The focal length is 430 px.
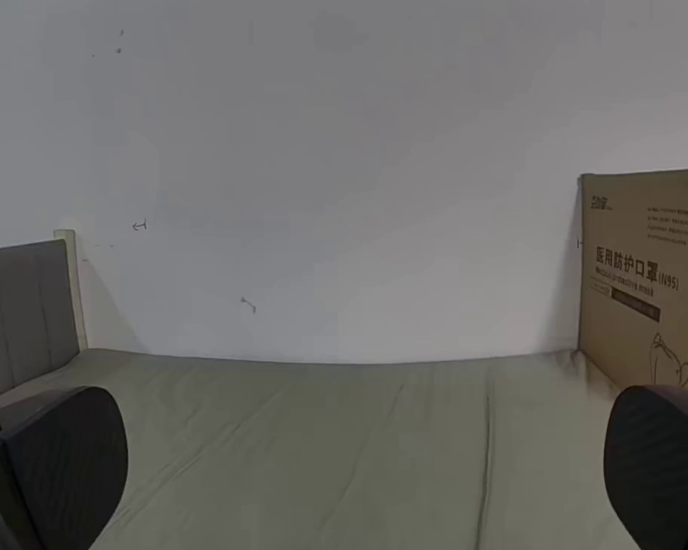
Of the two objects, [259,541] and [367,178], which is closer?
[259,541]

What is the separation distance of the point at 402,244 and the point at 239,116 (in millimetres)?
575

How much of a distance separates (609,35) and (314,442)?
1297 mm

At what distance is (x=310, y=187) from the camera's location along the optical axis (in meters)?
1.133

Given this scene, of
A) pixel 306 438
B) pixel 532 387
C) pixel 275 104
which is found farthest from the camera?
pixel 275 104

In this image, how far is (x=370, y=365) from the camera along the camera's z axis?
1169 millimetres

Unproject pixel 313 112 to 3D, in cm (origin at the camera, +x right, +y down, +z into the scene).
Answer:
(-8.5, -43.3, 109.2)

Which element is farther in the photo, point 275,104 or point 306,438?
point 275,104

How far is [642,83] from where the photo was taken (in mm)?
966

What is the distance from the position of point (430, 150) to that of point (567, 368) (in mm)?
682

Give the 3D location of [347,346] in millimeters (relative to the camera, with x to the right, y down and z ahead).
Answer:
(9, 203, 1206)

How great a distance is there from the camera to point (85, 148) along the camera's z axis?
1.178m

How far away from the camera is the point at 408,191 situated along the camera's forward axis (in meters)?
1.110

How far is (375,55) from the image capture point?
1.043 metres

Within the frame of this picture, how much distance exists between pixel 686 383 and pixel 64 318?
1.579 meters

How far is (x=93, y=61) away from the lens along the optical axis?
1.121 m

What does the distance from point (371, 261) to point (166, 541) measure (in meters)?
0.834

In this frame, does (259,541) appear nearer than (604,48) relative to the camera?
Yes

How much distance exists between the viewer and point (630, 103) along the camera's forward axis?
0.986 meters

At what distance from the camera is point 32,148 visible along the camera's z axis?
1.200 meters

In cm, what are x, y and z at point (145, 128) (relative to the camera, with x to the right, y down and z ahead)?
(-60.2, -41.6, 114.6)

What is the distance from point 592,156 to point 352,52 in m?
0.734

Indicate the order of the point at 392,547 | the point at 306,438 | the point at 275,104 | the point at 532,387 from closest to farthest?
1. the point at 392,547
2. the point at 306,438
3. the point at 532,387
4. the point at 275,104
